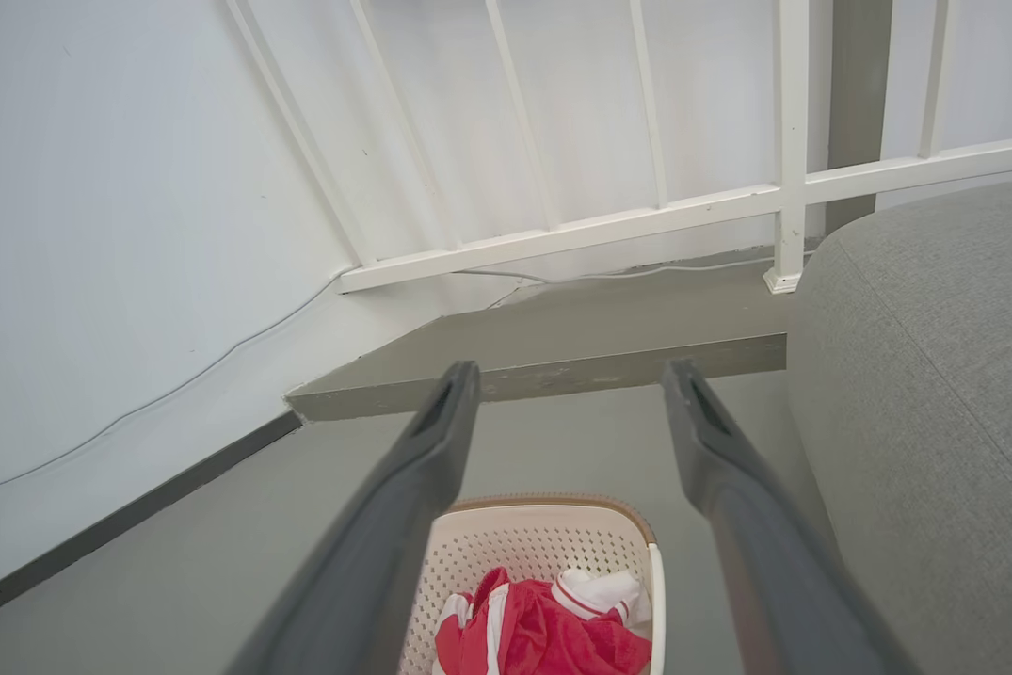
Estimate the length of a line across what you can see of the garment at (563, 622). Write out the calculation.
True size ≈ 21.2 cm
Opposite edges: (439, 622), (640, 622)
Apparent size = 640 − 439 = 201 px
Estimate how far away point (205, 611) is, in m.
0.644
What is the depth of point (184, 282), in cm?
78.5
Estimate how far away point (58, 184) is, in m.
0.651
